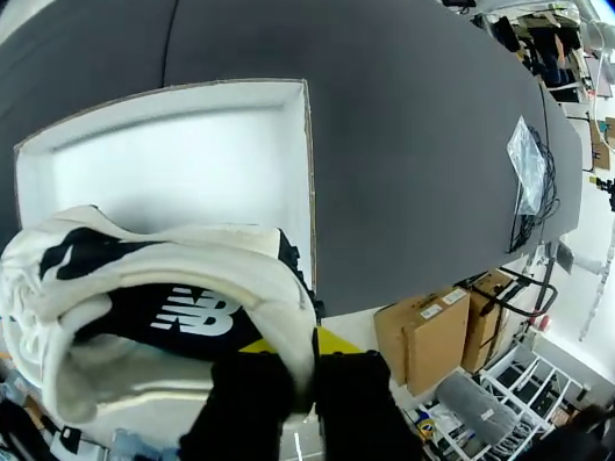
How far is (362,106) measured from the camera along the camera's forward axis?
339mm

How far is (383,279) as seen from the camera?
42.2cm

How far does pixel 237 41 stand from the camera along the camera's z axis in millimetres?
263

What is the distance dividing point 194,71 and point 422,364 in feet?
5.37

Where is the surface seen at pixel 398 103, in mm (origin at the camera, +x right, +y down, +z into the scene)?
(154, -215, 355)

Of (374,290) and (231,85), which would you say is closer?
(231,85)

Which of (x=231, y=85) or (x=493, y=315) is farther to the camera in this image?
(x=493, y=315)

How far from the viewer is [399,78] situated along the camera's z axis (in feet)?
1.13

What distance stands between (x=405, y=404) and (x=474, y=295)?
153.6cm

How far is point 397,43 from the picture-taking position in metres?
0.33

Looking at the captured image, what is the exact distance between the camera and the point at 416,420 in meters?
1.99

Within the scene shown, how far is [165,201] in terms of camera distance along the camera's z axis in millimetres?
288

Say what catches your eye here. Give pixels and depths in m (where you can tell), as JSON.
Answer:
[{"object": "white shoebox", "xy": [178, 156], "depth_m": 0.281}, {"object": "shoe", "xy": [143, 305]}]

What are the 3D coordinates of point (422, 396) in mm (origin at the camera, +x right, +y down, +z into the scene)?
(1336, 1859, 2082)

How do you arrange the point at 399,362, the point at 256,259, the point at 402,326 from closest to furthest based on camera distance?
the point at 256,259 → the point at 402,326 → the point at 399,362

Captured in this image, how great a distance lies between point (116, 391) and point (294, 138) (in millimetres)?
272

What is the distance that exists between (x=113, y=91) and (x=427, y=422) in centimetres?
341.9

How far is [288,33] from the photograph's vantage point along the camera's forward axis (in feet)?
0.92
